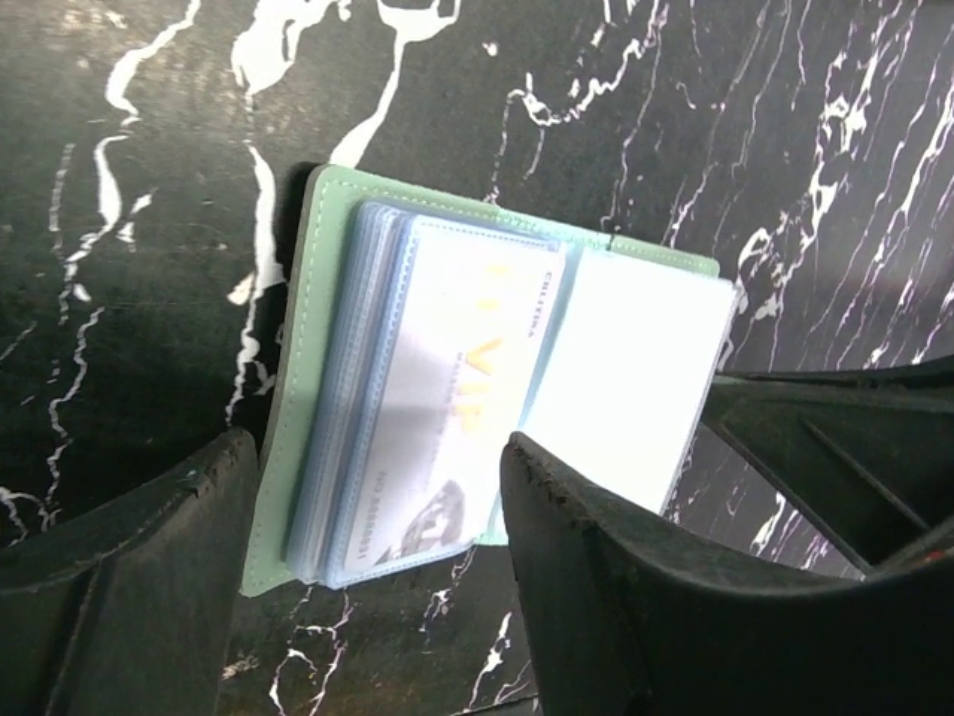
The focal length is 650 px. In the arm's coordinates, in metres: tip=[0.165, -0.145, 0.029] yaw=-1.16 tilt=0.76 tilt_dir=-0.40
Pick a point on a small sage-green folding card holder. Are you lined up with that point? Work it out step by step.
Small sage-green folding card holder: pixel (286, 388)
Spot straight below the gripper: (371, 438)
Offset right in the image: about -0.015 m
Offset up in the image: about 0.012 m
Image right, in the arm's axes = (cos(yaw), sin(yaw)) = (cos(-1.16), sin(-1.16)) = (0.399, -0.917)
Image up, in the arm's axes = (-sin(yaw), cos(yaw)) = (0.917, 0.399)
Move = offset right * image right + offset up * image up = -0.015 * (0.399, -0.917) + 0.012 * (0.917, 0.399) = (0.005, 0.019) m
New position = tip + move = (0.165, -0.145) + (0.005, 0.019) = (0.170, -0.126) m
Distance to move = sqrt(0.005^2 + 0.019^2) = 0.01965 m
Lined up (within 0.02 m)? 0.01965 < 0.02, so yes
